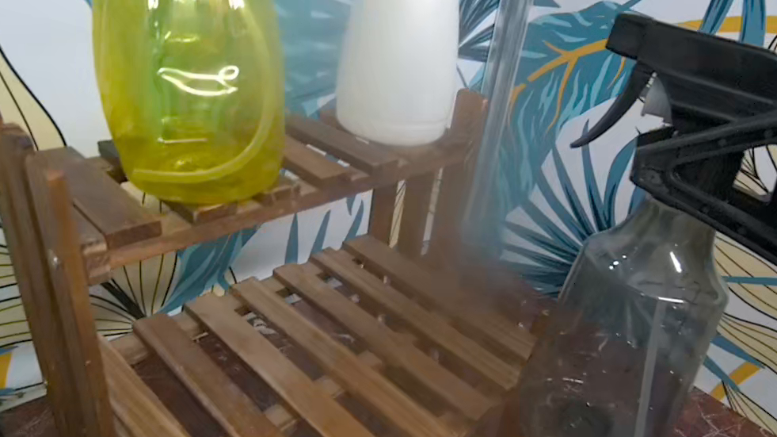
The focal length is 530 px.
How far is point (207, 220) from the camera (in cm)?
26.0
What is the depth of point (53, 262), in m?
0.229
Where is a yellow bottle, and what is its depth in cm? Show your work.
Location: (187, 34)
Endpoints: (94, 15), (271, 1)
Apparent span = √((271 - 94)² + (15 - 1)²) = 178 px
Physical span ≈ 7.4 cm
Depth = focal length × physical span / apparent span = 530 × 7.4 / 178 = 22.0 cm
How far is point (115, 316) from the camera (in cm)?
56.3
